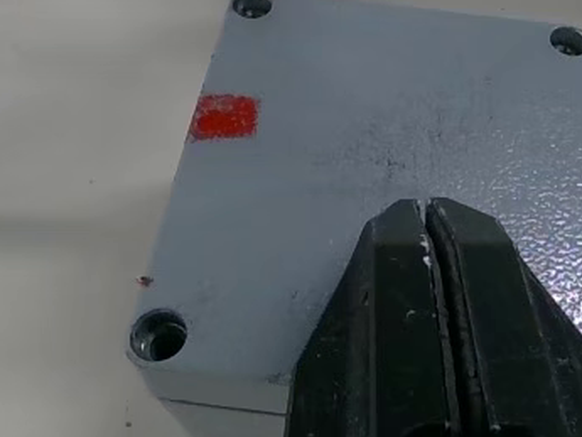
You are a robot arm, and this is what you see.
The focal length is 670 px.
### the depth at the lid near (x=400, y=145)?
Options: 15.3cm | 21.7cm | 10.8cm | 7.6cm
10.8cm

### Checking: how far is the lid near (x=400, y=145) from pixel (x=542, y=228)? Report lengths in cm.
2.6cm.

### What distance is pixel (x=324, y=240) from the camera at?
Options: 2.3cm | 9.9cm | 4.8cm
9.9cm

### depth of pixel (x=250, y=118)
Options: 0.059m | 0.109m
0.109m

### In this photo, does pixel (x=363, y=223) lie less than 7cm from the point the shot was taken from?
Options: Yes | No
No

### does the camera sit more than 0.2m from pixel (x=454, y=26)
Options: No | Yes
No

